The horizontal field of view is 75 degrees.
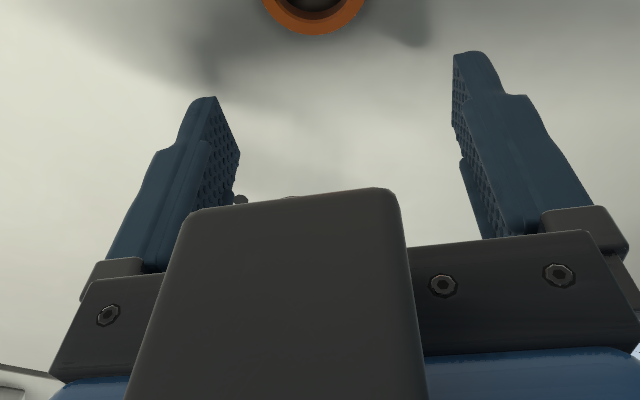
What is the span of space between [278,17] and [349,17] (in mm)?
28

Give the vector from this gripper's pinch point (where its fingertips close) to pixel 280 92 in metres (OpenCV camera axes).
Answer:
(-0.025, -0.018, 0.046)

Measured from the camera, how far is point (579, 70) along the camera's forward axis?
191 mm

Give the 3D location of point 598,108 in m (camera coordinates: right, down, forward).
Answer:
(0.138, -0.045, 0.205)

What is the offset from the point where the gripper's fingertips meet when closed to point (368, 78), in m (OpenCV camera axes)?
(0.017, -0.023, 0.040)

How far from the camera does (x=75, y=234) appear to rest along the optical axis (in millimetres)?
280

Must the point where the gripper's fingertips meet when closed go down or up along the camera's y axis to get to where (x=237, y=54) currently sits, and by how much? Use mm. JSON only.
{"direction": "up", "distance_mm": 32}

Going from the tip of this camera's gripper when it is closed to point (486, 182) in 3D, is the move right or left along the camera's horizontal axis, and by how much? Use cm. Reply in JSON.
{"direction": "right", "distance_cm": 4.0}

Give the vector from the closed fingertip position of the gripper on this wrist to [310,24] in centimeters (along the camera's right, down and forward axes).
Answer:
(-1.0, -3.7, 1.3)

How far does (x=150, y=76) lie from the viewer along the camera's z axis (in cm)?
19.6

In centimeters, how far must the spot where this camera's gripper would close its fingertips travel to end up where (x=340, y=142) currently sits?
6.8

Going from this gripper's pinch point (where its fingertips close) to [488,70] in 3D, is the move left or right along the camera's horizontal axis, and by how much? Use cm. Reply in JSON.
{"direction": "right", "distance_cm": 4.5}

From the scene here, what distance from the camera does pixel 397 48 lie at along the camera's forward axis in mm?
184

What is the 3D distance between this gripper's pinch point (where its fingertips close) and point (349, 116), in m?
0.06

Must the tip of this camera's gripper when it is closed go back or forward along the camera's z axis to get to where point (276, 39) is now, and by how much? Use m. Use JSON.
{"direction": "forward", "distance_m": 0.028}

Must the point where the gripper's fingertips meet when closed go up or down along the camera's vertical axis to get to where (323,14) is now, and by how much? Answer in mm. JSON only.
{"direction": "up", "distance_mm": 42}

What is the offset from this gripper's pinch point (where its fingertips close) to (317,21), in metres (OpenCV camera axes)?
(-0.007, -0.038, 0.012)

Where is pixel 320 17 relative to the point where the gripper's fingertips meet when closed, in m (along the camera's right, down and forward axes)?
(-0.006, -0.040, 0.014)
